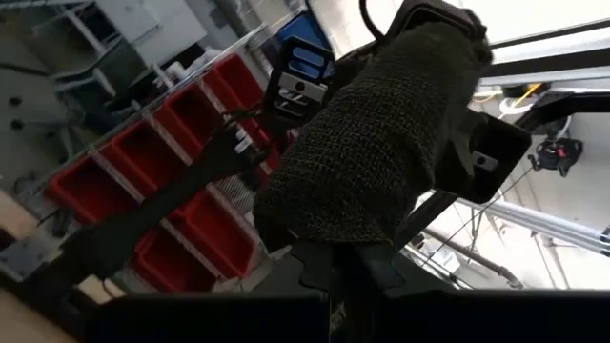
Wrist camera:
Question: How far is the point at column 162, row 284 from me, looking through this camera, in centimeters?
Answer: 185.3 centimeters

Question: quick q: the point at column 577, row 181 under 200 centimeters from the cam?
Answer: nope

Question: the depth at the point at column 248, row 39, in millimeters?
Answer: 2072 millimeters

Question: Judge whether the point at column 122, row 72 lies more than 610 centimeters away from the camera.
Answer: nope

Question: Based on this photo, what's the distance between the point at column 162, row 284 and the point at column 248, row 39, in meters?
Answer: 1.660 meters

